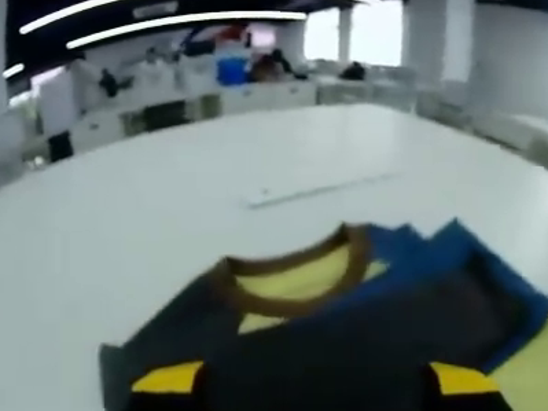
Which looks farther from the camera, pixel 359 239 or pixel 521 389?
pixel 359 239

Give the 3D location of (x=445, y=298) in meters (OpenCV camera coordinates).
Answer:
(0.129, 0.068, 0.185)

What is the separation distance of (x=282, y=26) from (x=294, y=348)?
643.8 centimetres

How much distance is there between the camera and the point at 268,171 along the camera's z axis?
1.502ft

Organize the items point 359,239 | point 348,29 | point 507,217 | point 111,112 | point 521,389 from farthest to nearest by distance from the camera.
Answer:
point 348,29, point 111,112, point 507,217, point 359,239, point 521,389

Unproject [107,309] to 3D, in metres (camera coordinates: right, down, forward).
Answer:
(-0.149, 0.084, 0.214)

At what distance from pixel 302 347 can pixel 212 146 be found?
1.671ft

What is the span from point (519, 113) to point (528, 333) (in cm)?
482.3

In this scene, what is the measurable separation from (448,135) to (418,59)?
3.785m

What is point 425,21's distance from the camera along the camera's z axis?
316.4 cm

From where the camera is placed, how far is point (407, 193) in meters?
0.376

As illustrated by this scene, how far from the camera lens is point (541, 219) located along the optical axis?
300mm

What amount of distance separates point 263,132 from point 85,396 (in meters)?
0.626

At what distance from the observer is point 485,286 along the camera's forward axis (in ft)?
0.620

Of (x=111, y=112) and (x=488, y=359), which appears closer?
(x=488, y=359)

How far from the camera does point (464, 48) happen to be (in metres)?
3.129

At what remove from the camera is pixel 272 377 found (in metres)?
0.149

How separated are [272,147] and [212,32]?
237.96 inches

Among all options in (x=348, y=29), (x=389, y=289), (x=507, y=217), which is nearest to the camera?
(x=389, y=289)

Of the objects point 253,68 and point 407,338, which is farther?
point 253,68

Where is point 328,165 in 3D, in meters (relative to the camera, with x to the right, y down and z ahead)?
(0.088, -0.066, 0.469)

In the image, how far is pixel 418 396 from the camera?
0.411 ft

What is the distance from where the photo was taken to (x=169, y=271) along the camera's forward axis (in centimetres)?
25.7
